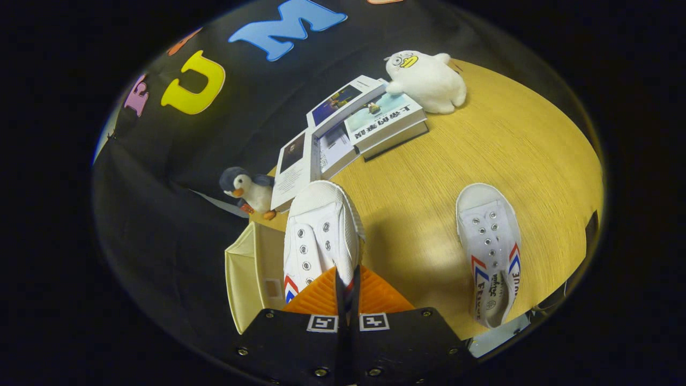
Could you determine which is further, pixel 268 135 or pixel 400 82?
pixel 268 135

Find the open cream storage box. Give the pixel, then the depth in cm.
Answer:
(251, 279), 33.6 cm

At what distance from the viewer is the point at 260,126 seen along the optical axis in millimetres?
642

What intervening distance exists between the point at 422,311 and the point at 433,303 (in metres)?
0.216

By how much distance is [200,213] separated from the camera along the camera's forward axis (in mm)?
788

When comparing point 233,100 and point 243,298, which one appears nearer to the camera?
point 243,298

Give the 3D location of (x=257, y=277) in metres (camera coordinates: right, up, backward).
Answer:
(-0.128, -0.126, -0.203)

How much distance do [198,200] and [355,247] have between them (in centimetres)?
115.5

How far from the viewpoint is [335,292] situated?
0.099 metres

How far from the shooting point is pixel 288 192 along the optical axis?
42.5 cm

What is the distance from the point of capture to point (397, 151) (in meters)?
0.354

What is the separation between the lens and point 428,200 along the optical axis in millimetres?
283

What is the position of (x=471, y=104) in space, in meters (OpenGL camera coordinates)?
(0.286, 0.253, -0.268)

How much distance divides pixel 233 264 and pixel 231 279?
44mm

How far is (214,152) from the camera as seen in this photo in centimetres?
66.7

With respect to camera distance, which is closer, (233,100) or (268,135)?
(233,100)

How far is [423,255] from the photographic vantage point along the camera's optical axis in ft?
0.844

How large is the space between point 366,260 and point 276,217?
14.56 inches
